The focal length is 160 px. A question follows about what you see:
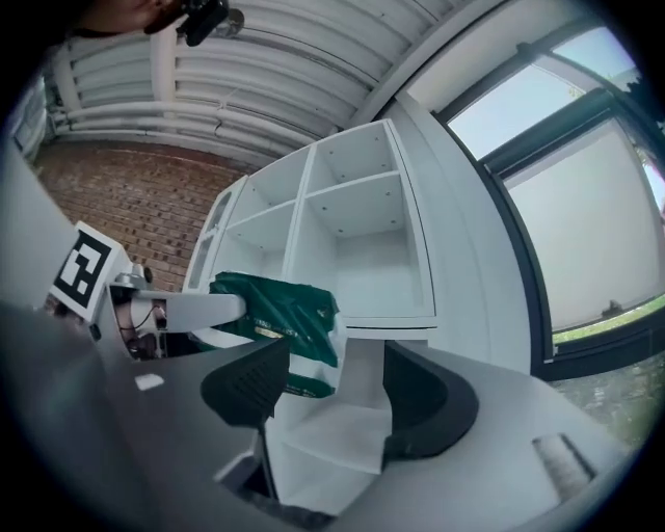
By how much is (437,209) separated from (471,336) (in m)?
0.383

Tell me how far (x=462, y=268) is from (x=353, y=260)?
337 mm

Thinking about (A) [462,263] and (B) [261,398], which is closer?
(B) [261,398]

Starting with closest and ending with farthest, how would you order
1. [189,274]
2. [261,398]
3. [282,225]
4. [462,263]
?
[261,398] < [462,263] < [282,225] < [189,274]

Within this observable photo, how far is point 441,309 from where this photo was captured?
197 mm

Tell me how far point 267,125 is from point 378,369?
155.0 centimetres

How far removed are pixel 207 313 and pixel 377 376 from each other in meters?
0.460

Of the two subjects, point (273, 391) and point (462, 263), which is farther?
point (462, 263)

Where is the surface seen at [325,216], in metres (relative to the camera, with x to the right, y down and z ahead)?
(-0.026, -0.146, 0.479)

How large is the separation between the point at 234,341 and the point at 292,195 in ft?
2.674

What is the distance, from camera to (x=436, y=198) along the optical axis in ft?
1.472

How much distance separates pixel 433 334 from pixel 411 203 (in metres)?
0.231

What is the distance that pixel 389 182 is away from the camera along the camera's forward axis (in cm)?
33.7

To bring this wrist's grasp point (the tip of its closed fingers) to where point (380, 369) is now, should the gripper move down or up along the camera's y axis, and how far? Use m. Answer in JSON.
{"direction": "down", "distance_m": 0.251}

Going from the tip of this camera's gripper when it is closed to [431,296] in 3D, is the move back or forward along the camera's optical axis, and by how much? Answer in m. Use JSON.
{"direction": "forward", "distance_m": 0.101}

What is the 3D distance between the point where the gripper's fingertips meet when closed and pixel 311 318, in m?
0.031

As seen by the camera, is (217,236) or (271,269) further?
(271,269)

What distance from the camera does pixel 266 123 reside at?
2.881 ft

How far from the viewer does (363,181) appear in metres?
0.346

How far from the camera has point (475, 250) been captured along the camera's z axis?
320 mm

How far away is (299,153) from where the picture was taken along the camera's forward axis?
568 mm

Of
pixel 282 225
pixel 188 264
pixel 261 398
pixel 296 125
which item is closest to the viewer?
pixel 261 398

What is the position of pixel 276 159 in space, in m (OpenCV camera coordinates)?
(-0.509, -0.927, 1.206)

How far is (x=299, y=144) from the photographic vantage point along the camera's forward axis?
1101mm

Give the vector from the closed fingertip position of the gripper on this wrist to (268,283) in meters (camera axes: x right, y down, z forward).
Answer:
(-0.057, -0.033, 0.040)

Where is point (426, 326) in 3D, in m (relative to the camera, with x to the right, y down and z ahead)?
(0.132, 0.091, 0.196)

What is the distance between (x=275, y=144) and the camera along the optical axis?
3.512 feet
